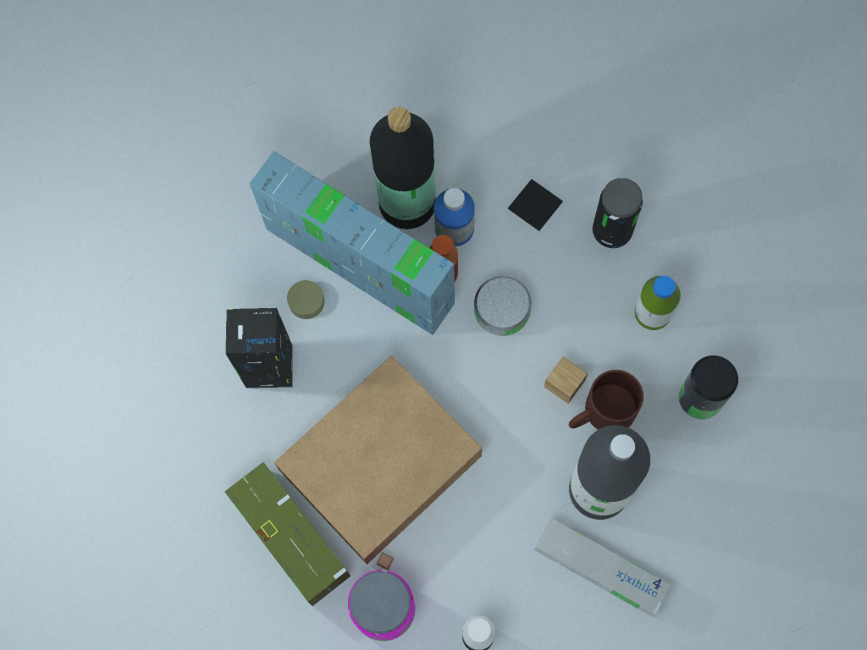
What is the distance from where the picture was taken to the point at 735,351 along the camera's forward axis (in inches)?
83.29

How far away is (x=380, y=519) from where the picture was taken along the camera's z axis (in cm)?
199.1

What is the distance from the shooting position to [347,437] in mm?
2025

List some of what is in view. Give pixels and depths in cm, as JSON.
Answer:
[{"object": "jar", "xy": [617, 212], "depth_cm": 202.9}, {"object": "tile", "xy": [535, 205], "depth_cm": 218.1}]

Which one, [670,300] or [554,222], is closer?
[670,300]

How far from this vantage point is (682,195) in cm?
218.7

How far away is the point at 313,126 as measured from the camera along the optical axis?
2.230 meters

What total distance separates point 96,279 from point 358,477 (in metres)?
0.519

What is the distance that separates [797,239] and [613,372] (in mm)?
378

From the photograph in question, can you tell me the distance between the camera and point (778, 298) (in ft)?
7.014

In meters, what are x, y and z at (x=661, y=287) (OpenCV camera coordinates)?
(0.322, -0.053, 2.011)

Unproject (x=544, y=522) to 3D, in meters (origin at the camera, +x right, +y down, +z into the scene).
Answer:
(0.160, 0.284, 2.049)

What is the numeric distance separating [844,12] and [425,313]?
0.852 m

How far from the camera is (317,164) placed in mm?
2212

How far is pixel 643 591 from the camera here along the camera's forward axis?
1983mm

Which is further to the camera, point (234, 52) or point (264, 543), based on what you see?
point (234, 52)

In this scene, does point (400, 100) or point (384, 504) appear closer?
point (384, 504)

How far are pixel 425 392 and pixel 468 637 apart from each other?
1.166 ft
